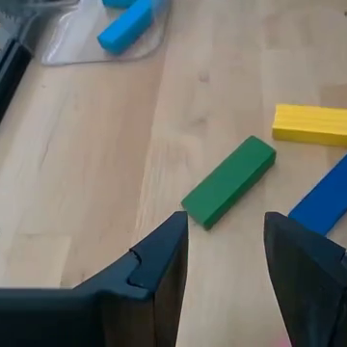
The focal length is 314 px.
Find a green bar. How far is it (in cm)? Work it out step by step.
Pixel: (229, 180)
Endpoints: (192, 217), (267, 144)
Size in the image = √((267 - 192)² + (217 - 144)²) = 105 px
Physical size ≈ 7.6 cm
Depth = focal length · physical size / size in the image = 314 · 7.6 / 105 = 22.7 cm
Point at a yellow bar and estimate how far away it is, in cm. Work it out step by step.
Pixel: (326, 123)
Endpoints: (323, 144), (327, 107)
Size in the image = √((327 - 323)² + (144 - 107)²) = 37 px
Physical size ≈ 2.8 cm
Depth = focal length · physical size / size in the image = 314 · 2.8 / 37 = 23.8 cm
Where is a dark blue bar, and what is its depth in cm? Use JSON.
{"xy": [337, 189], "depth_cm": 20.3}
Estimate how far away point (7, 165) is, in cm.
27.4
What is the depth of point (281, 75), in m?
0.274
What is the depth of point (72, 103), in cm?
30.1
